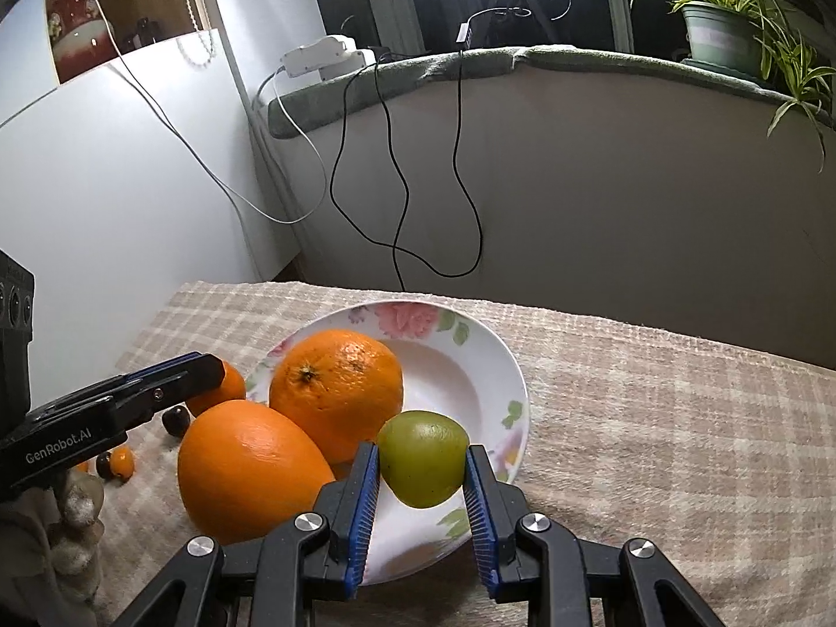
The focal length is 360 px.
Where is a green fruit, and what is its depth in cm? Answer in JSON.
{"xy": [424, 458], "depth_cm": 11.1}
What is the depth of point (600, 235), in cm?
44.2
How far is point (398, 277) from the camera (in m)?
0.648
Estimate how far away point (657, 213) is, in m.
0.377
